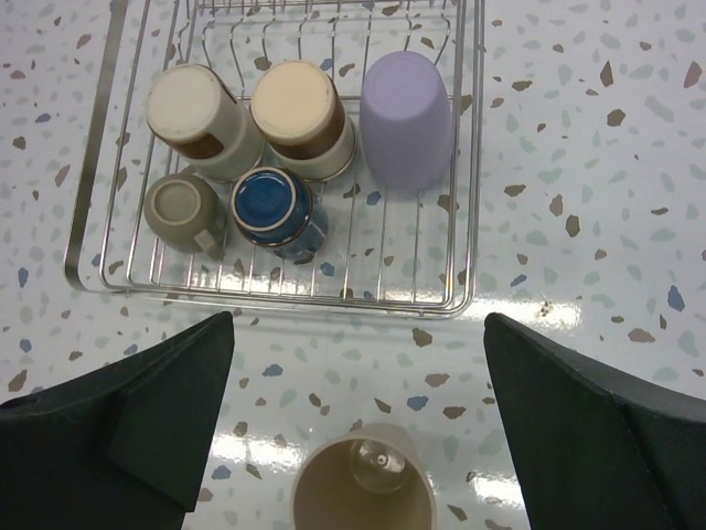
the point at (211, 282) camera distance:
428 millimetres.
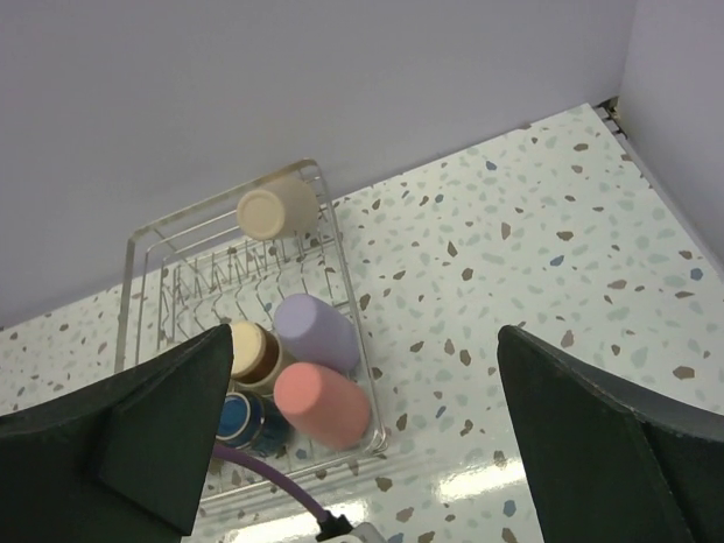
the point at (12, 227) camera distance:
681 millimetres.
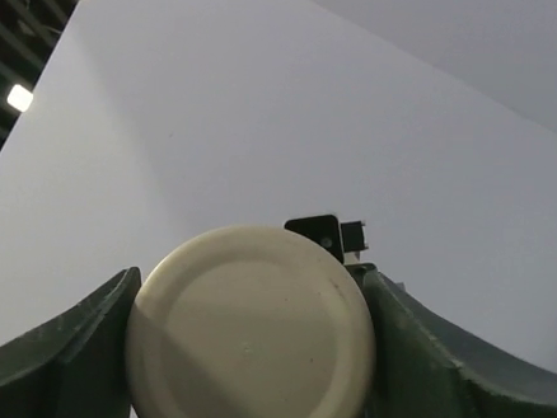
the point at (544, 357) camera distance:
770 millimetres.
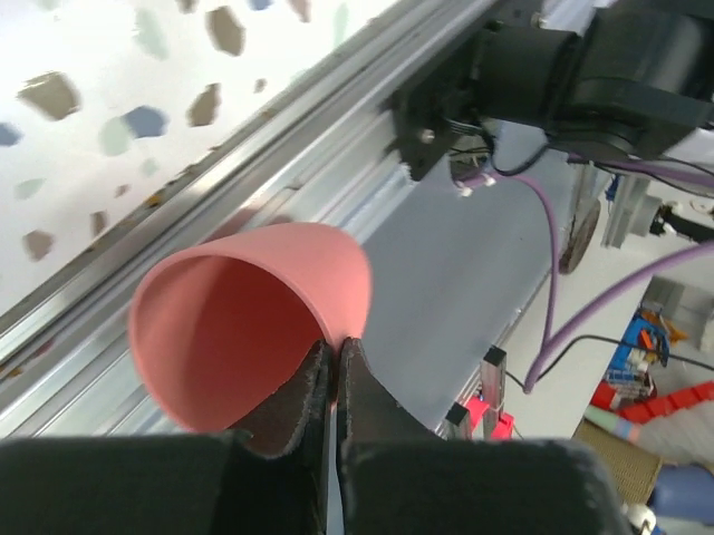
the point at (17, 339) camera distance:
158 millimetres.
